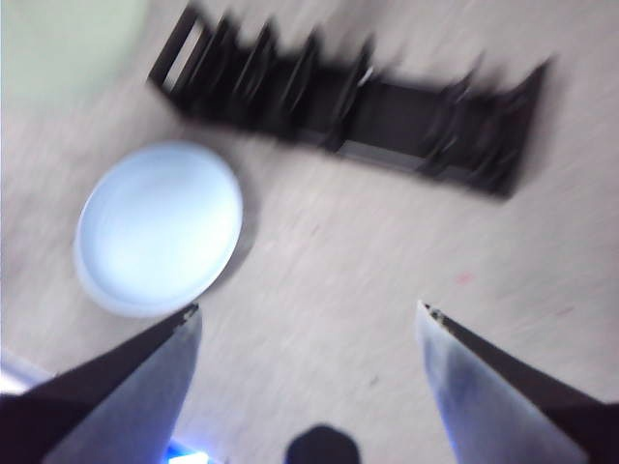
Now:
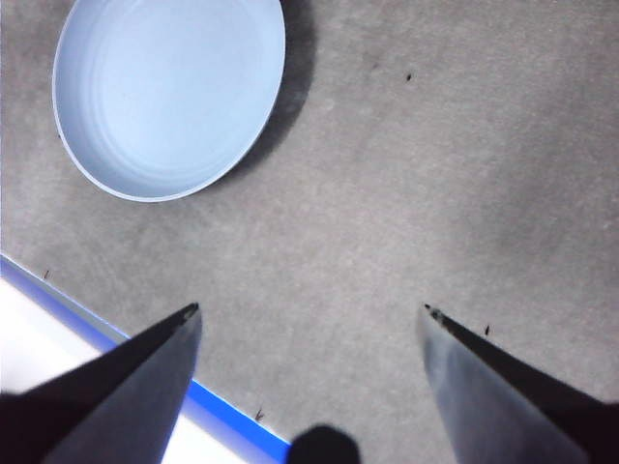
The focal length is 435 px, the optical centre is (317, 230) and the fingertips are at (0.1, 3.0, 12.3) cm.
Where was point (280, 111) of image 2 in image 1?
[238, 250]
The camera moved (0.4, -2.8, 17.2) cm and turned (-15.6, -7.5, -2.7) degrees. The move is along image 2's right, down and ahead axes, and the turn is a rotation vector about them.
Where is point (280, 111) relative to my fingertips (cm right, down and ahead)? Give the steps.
In image 1: (238, 250)
Lens distortion: small
Without the rotation = (238, 250) rotated by (15.6, 7.5, 2.7) degrees = (297, 128)
Disparity in x = 297 - 280 = 17 px
Pixels from centre = 297 - 317 = -20 px
Depth = (focal length * move right - pixels from centre * move ahead) / disparity = (435 * 0.4 - (-20) * 17.2) / 17 = (174 - (-344)) / 17 = 518 / 17 = 30.5 cm
Right of the camera = (x - centre x) * depth / focal length = (280 - 317) * 30.5 / 435 = -2.6 cm
Down from the camera = (y - centre y) * depth / focal length = (111 - 230) * 30.5 / 435 = -8.3 cm
From the fingertips = (right, down, depth) - fingertips = (-2.6, -8.3, 30.5) - (0.1, 3.0, 12.3) = (-2.7, -11.3, 18.2) cm
Between the fingers? no
